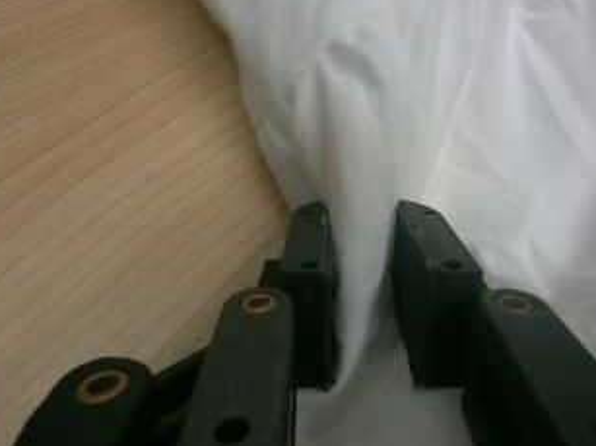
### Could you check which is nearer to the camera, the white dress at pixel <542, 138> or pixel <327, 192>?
Pixel <327, 192>

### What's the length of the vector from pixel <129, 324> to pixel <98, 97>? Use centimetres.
7.4 centimetres

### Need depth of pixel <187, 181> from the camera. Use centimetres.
12.9 centimetres

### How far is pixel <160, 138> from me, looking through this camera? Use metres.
0.133 metres

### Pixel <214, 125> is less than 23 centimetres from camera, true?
Yes

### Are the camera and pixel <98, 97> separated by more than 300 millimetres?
No

